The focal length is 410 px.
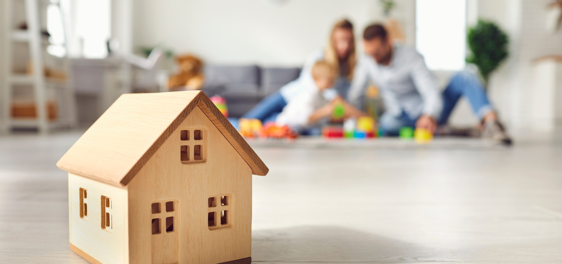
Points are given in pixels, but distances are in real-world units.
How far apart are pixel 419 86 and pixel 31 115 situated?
10.3ft

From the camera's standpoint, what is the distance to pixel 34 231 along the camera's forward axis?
24.0 inches

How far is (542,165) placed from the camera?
1.58m

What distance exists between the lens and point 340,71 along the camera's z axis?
3477 millimetres

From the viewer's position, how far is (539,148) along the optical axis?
7.84 ft

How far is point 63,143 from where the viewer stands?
93.7 inches

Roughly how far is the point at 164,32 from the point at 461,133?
4.79m

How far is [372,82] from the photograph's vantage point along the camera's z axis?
3.36m

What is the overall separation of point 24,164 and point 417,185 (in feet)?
4.30

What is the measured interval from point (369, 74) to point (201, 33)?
395 centimetres

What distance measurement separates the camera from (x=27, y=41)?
344cm

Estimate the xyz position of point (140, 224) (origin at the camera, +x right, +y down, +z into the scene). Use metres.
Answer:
(-0.13, 0.09, 0.38)

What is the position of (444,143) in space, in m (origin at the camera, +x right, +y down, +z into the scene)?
(1.02, 0.07, 2.55)

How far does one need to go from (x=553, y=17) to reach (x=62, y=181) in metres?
6.74

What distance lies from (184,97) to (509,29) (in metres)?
7.10

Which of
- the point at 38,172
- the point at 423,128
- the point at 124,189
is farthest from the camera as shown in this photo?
the point at 423,128

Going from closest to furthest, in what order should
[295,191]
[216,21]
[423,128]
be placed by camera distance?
1. [295,191]
2. [423,128]
3. [216,21]

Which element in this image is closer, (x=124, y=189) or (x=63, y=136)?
(x=124, y=189)

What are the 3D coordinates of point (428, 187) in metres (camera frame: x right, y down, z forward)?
(0.38, 0.14, 1.06)

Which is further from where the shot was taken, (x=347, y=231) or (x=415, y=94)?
(x=415, y=94)

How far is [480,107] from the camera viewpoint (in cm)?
277

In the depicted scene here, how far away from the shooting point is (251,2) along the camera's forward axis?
6469 millimetres

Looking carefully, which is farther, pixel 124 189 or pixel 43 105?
pixel 43 105
